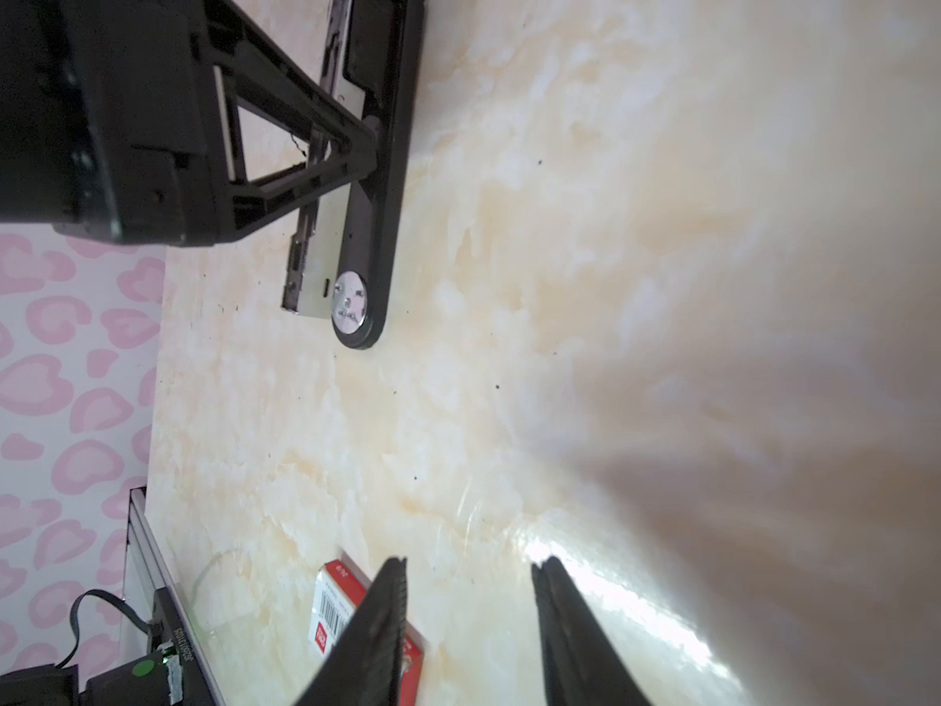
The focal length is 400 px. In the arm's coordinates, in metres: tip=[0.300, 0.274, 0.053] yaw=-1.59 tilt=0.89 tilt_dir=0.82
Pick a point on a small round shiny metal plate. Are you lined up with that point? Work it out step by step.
Small round shiny metal plate: pixel (348, 302)
Spot straight below the gripper: (555, 530)
Offset right in the picture ≈ -0.107 m
Offset up in the picture ≈ 0.082 m
Picture right, in the arm's axes = (cos(yaw), sin(yaw)) = (cos(-1.59), sin(-1.59)) = (-0.019, -1.000)
Picture up, in the arm's axes = (-sin(yaw), cos(yaw)) = (1.000, -0.019)
Move = offset right × picture right + offset up × picture up = -0.107 × (-0.019, -1.000) + 0.082 × (1.000, -0.019) = (0.084, 0.105) m
Goal = tip + move = (0.300, 0.274) + (0.084, 0.105) = (0.384, 0.379) m
Distance to move = √(0.084² + 0.105²) = 0.134 m
Lined up (within 0.02 m)? 0.134 ≥ 0.02, so no
